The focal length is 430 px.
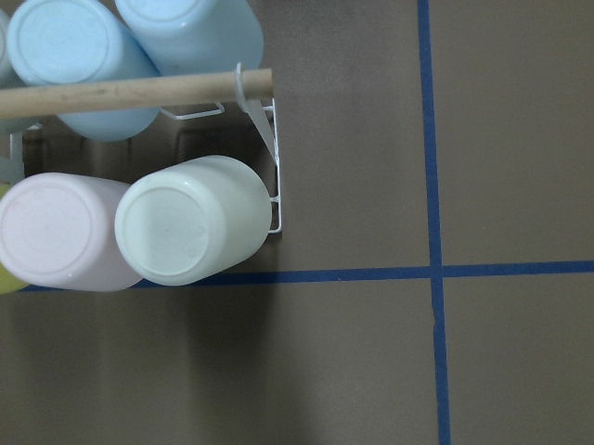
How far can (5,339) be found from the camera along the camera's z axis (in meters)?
0.370

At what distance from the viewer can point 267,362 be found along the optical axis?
1.185ft

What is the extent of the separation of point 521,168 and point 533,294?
10.6 cm

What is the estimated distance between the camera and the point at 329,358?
0.360 metres

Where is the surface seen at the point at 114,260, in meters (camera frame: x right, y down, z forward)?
(-0.098, 0.021, 0.229)

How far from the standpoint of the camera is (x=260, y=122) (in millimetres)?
255

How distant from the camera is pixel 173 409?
361 mm

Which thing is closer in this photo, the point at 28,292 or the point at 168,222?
the point at 168,222

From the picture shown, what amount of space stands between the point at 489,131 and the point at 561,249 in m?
0.116

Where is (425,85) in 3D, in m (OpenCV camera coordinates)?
(0.110, -0.117, 0.371)

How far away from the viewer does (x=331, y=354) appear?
1.180 feet

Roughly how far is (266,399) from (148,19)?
0.293 metres

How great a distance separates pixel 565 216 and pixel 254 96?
0.298 metres

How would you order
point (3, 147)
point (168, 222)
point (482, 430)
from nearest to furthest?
1. point (168, 222)
2. point (482, 430)
3. point (3, 147)

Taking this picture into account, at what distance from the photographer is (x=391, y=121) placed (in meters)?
0.370

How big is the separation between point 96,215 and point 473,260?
0.951 feet

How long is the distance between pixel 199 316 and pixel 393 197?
194mm

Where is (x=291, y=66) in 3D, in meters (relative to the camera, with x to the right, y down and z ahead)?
(-0.005, -0.136, 0.376)

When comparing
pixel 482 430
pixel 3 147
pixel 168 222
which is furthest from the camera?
pixel 3 147

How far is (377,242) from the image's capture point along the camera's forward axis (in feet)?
1.194

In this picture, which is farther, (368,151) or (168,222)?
(368,151)

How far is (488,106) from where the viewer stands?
368 millimetres
